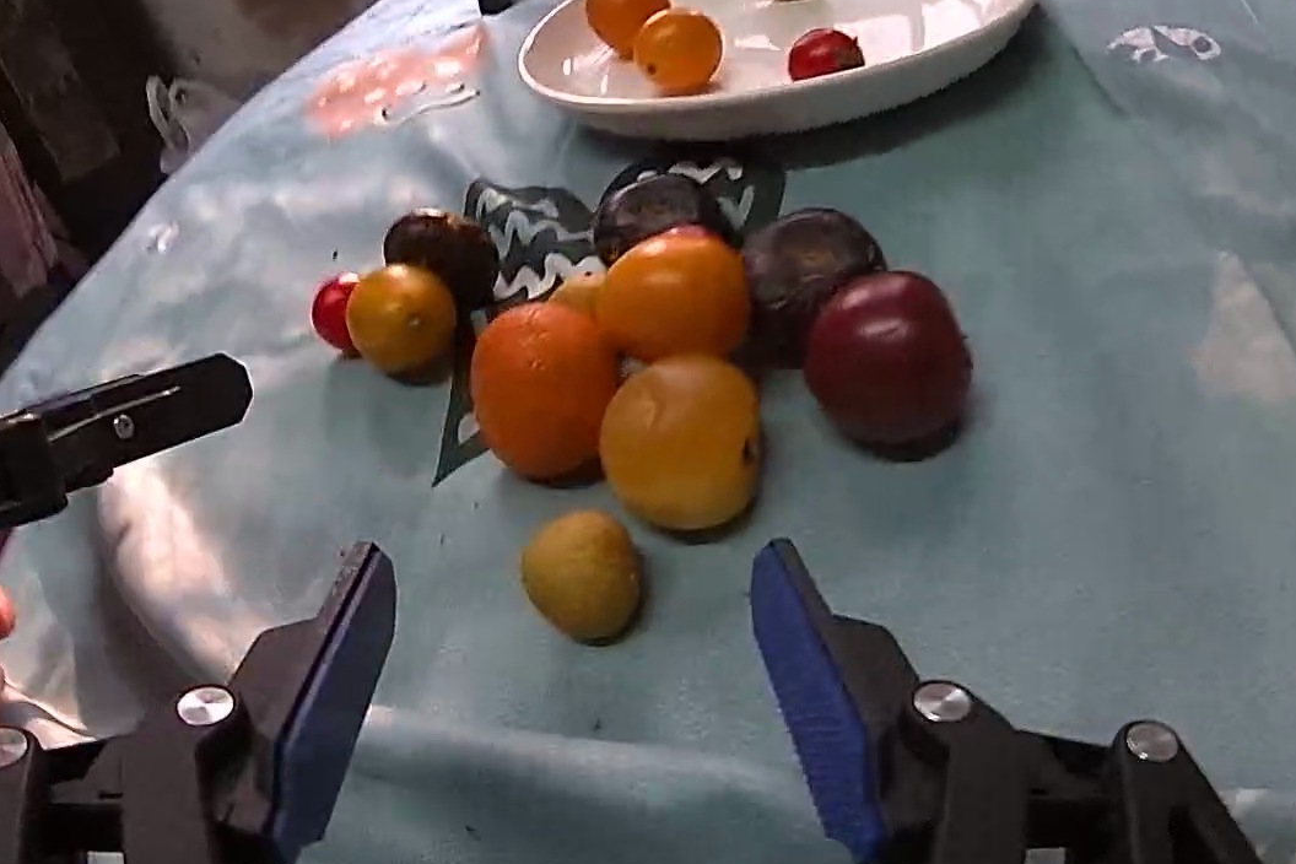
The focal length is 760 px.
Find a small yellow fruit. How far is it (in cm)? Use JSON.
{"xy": [581, 576], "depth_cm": 15.1}
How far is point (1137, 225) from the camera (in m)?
0.18
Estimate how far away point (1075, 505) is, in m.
0.13
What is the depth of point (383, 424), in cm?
24.5
